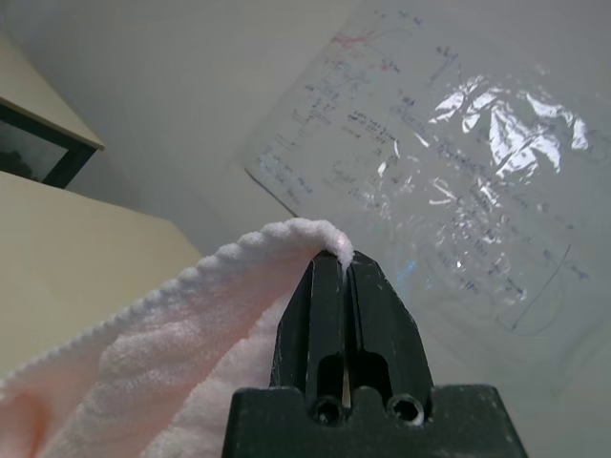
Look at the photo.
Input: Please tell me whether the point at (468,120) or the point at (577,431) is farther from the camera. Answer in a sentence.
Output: The point at (468,120) is farther.
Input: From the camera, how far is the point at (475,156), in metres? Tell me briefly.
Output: Looks like 1.29 m.
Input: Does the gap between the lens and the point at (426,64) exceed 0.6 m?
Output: yes
